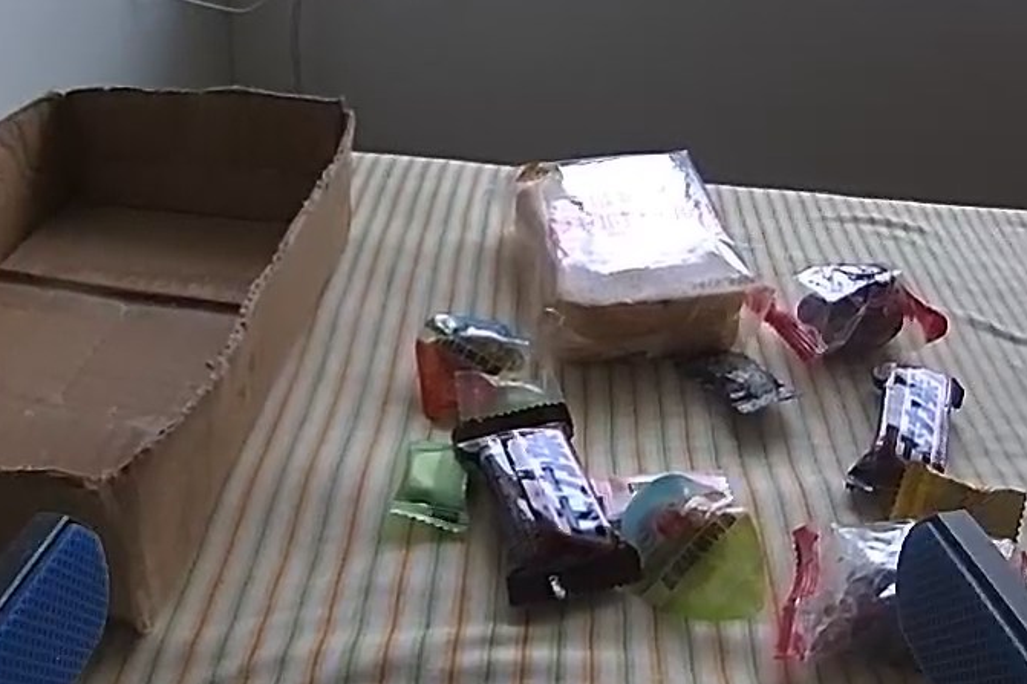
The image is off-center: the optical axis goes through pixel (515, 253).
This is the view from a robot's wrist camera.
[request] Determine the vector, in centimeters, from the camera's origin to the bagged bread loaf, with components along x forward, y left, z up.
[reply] [37.8, -5.2, -0.4]
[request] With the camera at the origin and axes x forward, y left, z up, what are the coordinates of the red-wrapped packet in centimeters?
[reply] [24.7, -9.9, -10.0]
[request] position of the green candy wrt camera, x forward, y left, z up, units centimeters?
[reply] [29.4, 2.4, -7.9]
